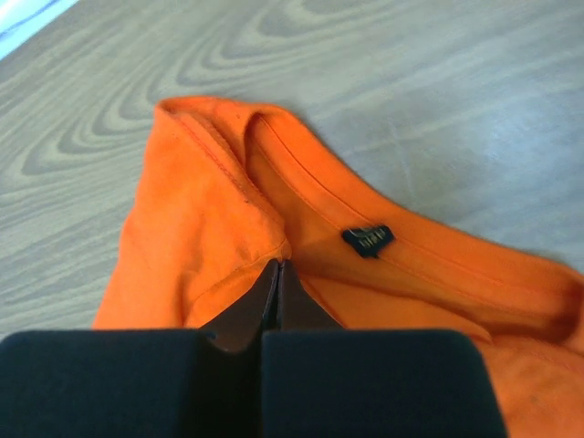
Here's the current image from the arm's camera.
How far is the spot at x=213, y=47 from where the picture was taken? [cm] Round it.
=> 16 cm.
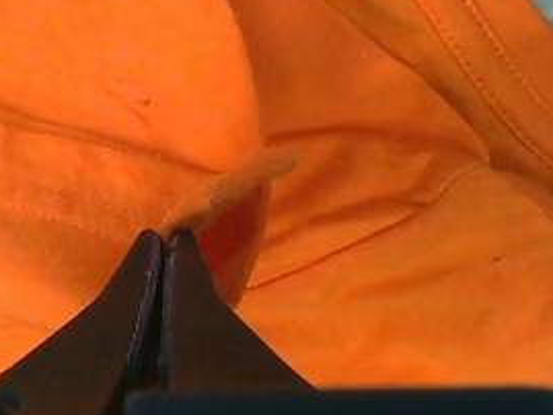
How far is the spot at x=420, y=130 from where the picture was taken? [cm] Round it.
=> 20 cm.
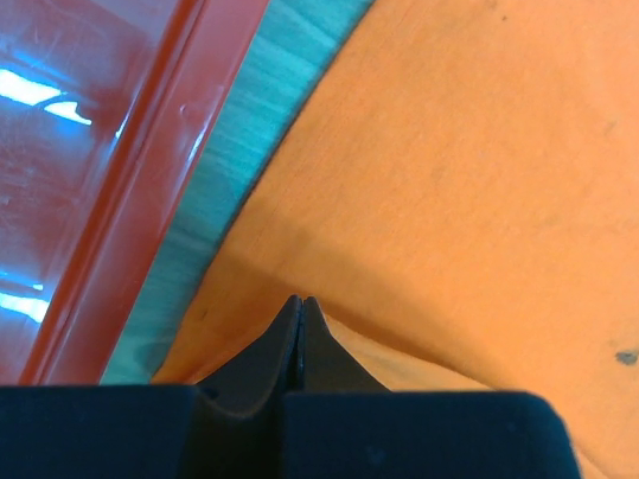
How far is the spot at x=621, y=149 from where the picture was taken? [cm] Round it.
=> 27 cm.
